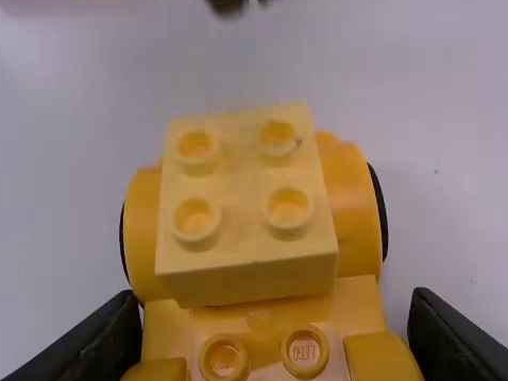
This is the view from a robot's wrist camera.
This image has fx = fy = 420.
Operator: In the wrist image, what vertical offset does the block located at (246, 228) have from the end effector's pointing axis (inches)? No need to be exact. Format: JSON Count up as positive.
Robot: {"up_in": 1}
